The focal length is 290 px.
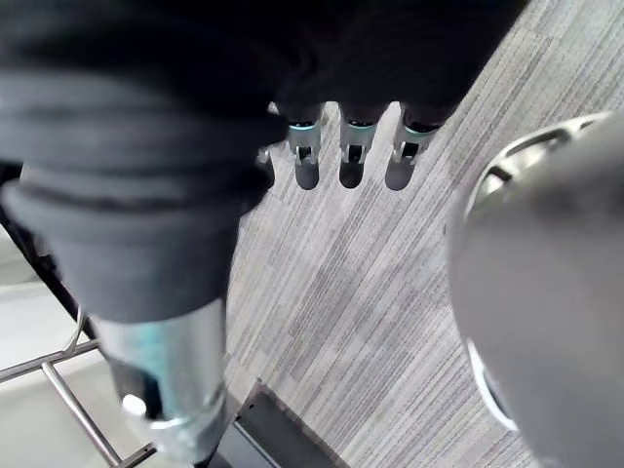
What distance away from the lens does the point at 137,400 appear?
0.239 ft

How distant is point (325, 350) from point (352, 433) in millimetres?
202

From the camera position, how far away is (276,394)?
2.551ft

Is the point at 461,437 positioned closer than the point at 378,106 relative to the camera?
No

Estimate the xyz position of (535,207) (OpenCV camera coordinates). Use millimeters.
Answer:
(145, -24, 185)

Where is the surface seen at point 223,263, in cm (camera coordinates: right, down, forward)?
(-1.8, 0.4, 6.7)

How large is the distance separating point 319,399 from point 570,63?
0.799 meters

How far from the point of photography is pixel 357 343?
66.2cm

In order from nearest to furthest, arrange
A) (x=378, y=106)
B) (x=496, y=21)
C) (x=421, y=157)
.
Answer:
(x=496, y=21)
(x=378, y=106)
(x=421, y=157)

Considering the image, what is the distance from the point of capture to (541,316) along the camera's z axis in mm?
154

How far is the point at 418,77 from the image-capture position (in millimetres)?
77

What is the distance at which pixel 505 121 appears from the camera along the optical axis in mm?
493

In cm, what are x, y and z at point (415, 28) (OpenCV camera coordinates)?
(2.3, -4.5, 6.1)

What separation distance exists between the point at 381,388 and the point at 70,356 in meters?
0.928

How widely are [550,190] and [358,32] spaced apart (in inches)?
7.39

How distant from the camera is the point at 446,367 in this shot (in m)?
0.586

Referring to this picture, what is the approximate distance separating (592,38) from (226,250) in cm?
65.2

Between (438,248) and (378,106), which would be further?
(438,248)

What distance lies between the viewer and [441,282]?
0.571 m

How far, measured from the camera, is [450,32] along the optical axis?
0.210 feet

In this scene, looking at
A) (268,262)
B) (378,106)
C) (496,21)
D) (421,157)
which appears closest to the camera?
(496,21)

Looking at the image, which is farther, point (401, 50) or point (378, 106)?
point (378, 106)

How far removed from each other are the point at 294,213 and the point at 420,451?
0.583 metres
